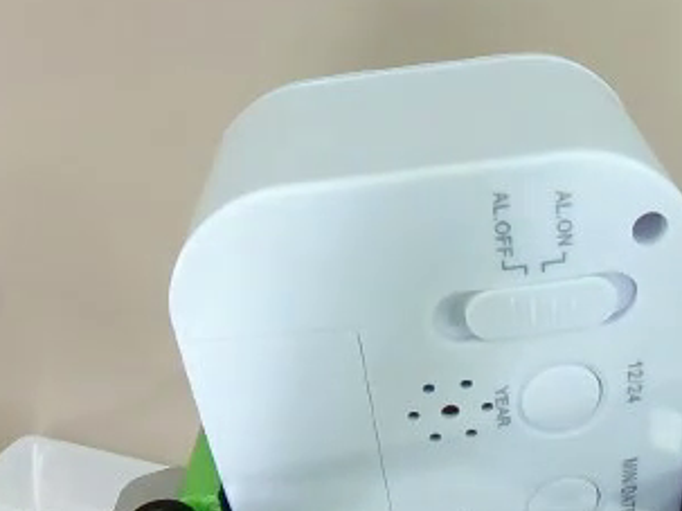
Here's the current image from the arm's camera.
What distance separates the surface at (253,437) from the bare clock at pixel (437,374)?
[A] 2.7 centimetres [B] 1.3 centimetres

A

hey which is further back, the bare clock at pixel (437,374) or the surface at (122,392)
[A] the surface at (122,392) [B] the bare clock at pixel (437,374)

A

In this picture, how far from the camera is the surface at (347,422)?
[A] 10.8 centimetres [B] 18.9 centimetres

A

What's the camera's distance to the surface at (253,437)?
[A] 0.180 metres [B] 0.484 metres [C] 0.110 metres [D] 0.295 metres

C

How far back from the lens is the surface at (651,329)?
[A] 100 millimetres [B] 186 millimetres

A

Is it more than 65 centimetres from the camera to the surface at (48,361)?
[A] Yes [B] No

B

